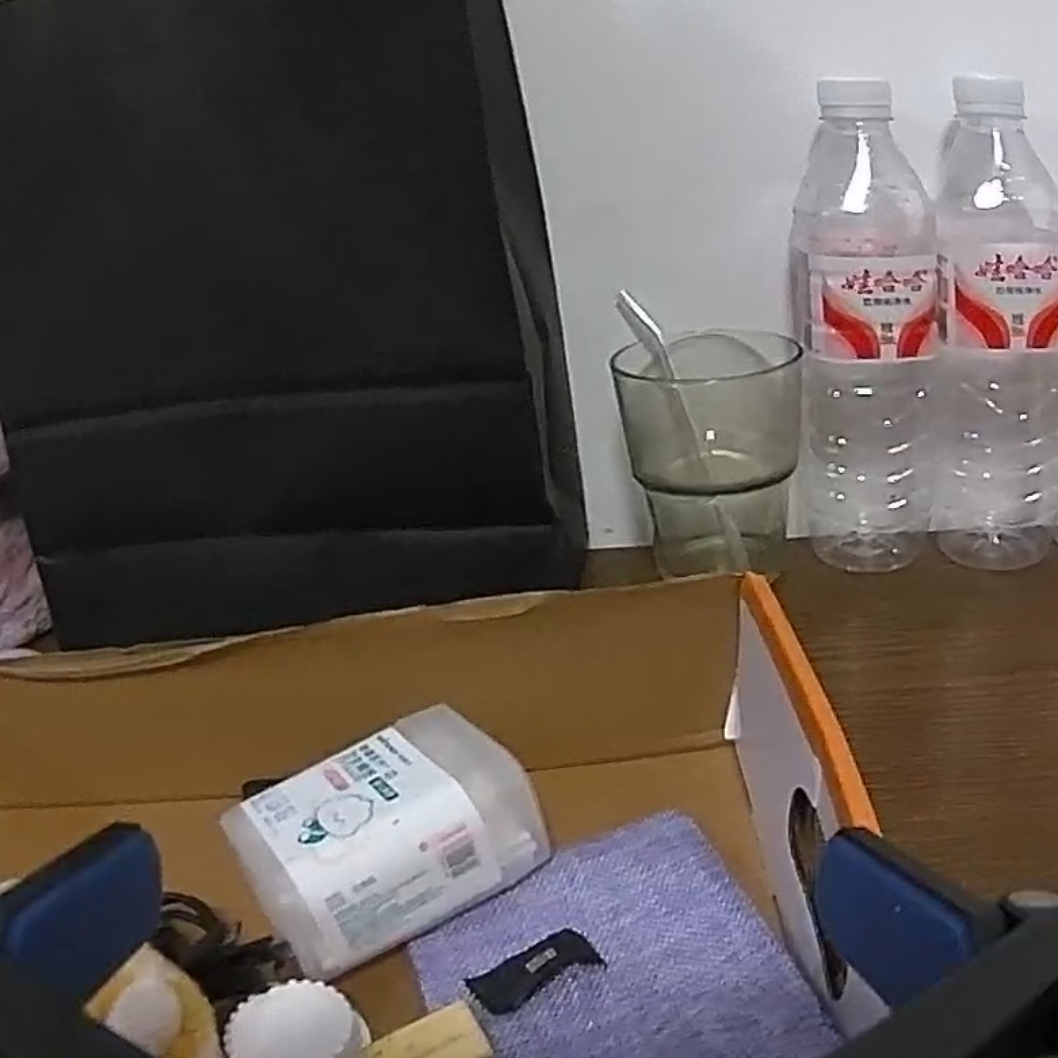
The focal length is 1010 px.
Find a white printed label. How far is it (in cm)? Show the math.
Pixel: (378, 833)
Opposite edges: (296, 888), (462, 788)
Size in pixels = sqrt((462 - 296)**2 + (888 - 788)**2) = 194 px
Real size ~ 5.4 cm
Distance = focal length * real size / size in pixels = 1010 * 5.4 / 194 = 28.1 cm
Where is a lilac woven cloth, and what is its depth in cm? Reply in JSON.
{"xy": [702, 992], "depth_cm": 25.0}
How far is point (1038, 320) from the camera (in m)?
0.38
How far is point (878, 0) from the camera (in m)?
0.37
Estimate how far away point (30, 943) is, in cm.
9.5
